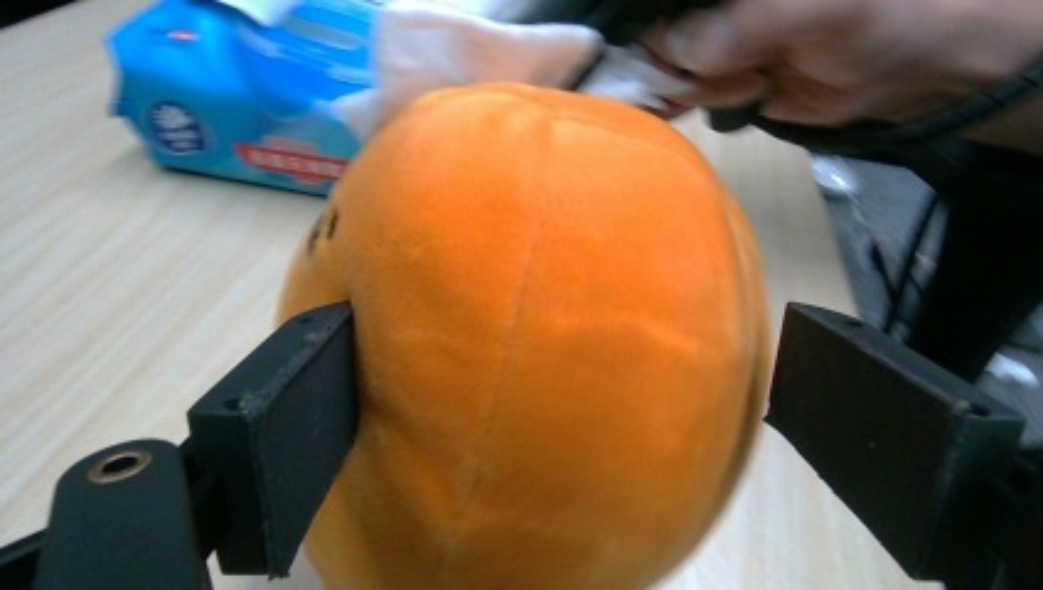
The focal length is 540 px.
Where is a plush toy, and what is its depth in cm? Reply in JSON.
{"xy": [530, 239], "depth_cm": 8.3}
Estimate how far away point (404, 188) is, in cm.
8.7
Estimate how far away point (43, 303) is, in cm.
22.2
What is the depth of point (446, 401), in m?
0.082
